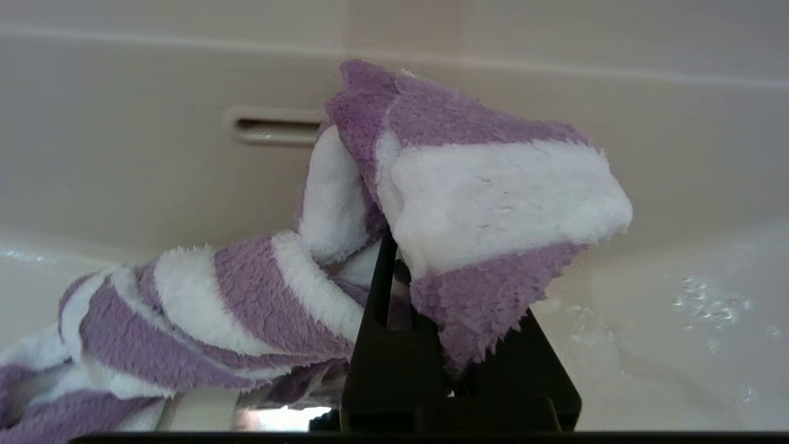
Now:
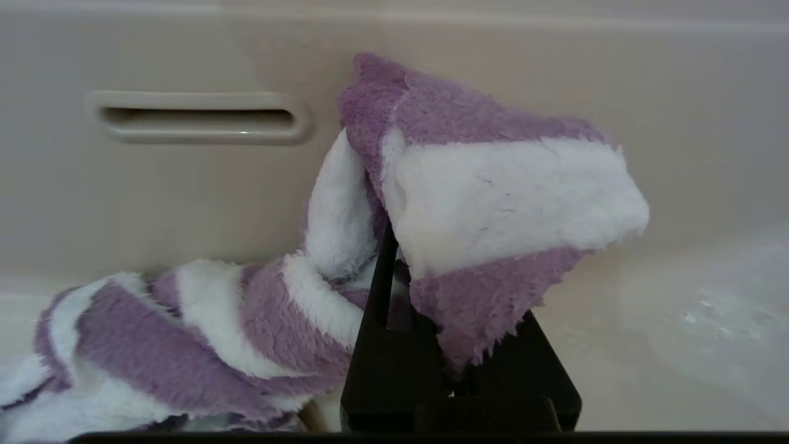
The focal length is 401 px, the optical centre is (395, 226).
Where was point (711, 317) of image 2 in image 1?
[690, 298]
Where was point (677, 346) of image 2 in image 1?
[662, 321]
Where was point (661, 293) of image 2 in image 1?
[650, 279]
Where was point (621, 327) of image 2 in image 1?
[618, 305]
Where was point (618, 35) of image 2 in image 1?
[626, 77]
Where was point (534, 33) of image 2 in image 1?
[563, 74]
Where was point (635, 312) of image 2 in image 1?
[629, 294]
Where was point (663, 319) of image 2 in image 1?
[652, 299]
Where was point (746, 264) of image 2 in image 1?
[719, 256]
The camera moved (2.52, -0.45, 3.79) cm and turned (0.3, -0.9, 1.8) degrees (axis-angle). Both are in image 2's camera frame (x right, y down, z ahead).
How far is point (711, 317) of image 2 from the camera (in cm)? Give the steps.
Match in image 1: (690, 298)
Lens distortion: small
Corrected for the turn = (690, 298) rotated by (-0.3, 0.9, -1.8) degrees = (702, 292)
Disparity in y = 292 - 317 = -25 px
Pixels from centre = 292 - 226 = 66 px
Depth = (focal length * move down - pixels from centre * move ahead) / disparity = (401 * (-0.45) - 66 * 3.79) / (-25) = (-180.45 - 250.14) / (-25) = -430.59 / (-25) = 17.2 cm
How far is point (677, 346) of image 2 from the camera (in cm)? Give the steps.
Match in image 1: (662, 321)
Lens distortion: small
Corrected for the turn = (662, 321) rotated by (-0.3, 0.9, -1.8) degrees = (674, 316)
Disparity in y = 316 - 346 = -30 px
Pixels from centre = 316 - 226 = 90 px
Depth = (focal length * move down - pixels from centre * move ahead) / disparity = (401 * (-0.45) - 90 * 3.79) / (-30) = (-180.45 - 341.1) / (-30) = -521.55 / (-30) = 17.4 cm
